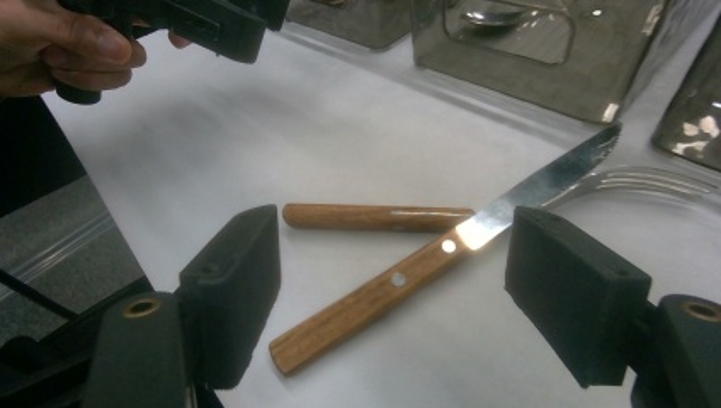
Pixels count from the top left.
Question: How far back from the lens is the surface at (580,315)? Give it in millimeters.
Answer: ~74 mm

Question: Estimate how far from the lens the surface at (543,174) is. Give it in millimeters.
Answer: ~181 mm

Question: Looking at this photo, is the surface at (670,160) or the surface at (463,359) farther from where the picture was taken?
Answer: the surface at (670,160)

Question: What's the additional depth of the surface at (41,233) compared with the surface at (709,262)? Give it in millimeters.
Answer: ~1061 mm

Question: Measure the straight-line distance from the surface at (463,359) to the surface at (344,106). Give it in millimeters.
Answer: ~193 mm

